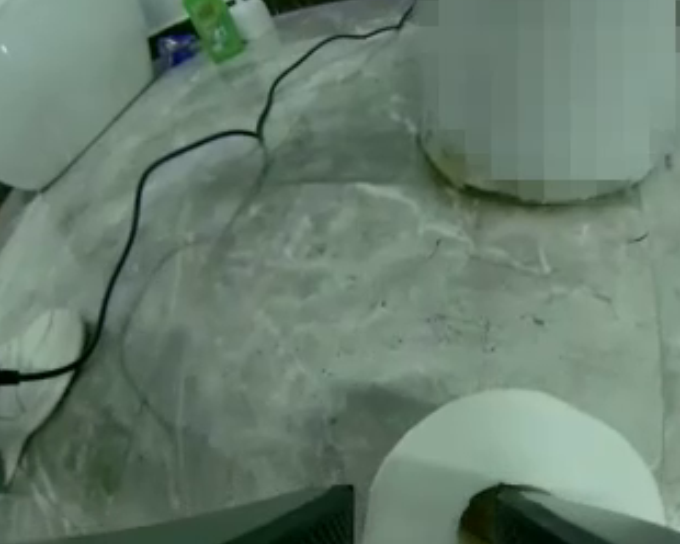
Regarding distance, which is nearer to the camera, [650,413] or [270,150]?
[650,413]

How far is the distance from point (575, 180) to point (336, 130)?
11.14 inches

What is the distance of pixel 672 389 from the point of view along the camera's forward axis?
137mm

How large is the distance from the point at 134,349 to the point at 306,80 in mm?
468

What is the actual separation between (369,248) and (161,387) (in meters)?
0.226

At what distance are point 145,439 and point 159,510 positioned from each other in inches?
2.48

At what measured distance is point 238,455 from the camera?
22.6cm

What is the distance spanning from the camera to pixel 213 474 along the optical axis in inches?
8.83

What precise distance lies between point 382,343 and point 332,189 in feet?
0.589

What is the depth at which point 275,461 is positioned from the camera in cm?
21.4

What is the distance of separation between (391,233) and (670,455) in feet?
0.874

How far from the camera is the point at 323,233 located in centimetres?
31.3

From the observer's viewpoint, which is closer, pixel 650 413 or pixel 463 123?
pixel 650 413

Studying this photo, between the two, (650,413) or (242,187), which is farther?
(242,187)

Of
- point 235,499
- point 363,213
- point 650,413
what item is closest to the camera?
point 650,413

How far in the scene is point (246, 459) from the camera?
0.222 meters

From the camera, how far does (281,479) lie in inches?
8.07

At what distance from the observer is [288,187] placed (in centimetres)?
37.1

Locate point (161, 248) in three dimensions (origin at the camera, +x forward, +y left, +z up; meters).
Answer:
(0.399, 0.217, 0.031)

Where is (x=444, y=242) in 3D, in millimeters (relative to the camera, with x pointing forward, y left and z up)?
(261, -83, 25)

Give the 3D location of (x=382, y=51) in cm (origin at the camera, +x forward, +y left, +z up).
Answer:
(52.2, -5.7, 37.6)

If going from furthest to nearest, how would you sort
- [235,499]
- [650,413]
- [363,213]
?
[363,213] → [235,499] → [650,413]

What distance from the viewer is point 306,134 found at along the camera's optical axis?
42.4 cm
